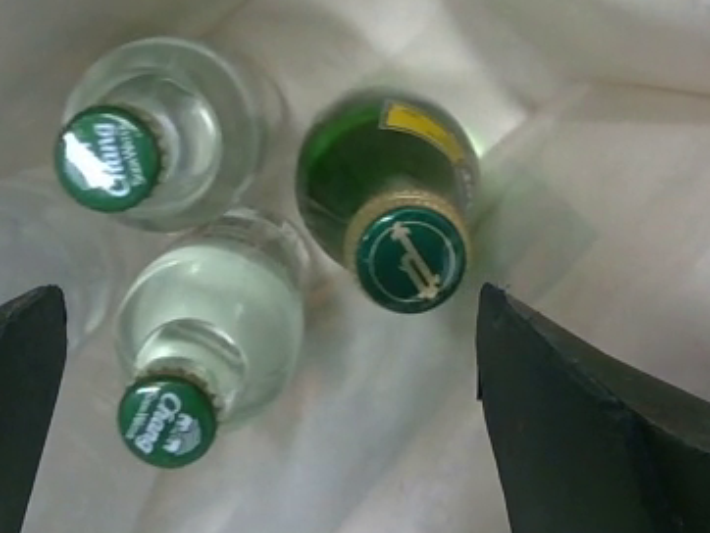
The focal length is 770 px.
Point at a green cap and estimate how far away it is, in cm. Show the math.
Position in the image: (106, 149)
Endpoints: (55, 158), (161, 158)
Size in pixels = 161 − 55 = 106 px
True size ≈ 2.7 cm
Depth = focal length × true size ÷ size in pixels = 770 × 2.7 ÷ 106 = 19.6 cm
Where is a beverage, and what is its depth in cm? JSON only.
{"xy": [385, 169], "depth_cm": 22.5}
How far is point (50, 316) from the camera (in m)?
0.14
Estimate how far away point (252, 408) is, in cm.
24.7
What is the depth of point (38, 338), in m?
0.13
